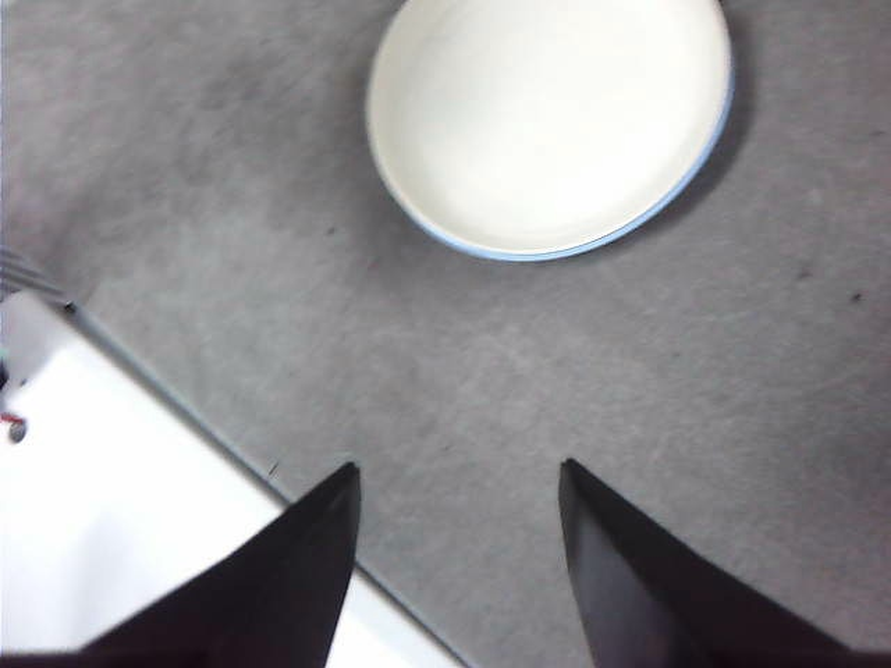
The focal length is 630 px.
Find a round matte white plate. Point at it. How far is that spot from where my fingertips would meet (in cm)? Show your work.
Where the fingertips would meet: pixel (461, 482), depth ~ 12.3 cm
Round matte white plate: pixel (536, 125), depth ~ 37.1 cm
Forward = object depth - fingertip depth = 37.1 - 12.3 = 24.8 cm
Right of the fingertips ~ 4.6 cm
Down from the fingertips ~ -15.1 cm
Total distance = sqrt(forward**2 + right**2 + down**2) = sqrt(24.8**2 + 4.6**2 + (-15.1)**2) = 29.4 cm
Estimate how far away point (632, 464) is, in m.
0.312
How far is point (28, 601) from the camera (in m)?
0.418
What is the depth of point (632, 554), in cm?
8.5
